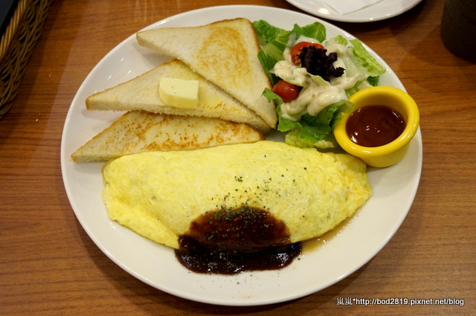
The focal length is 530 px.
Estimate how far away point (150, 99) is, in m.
0.44
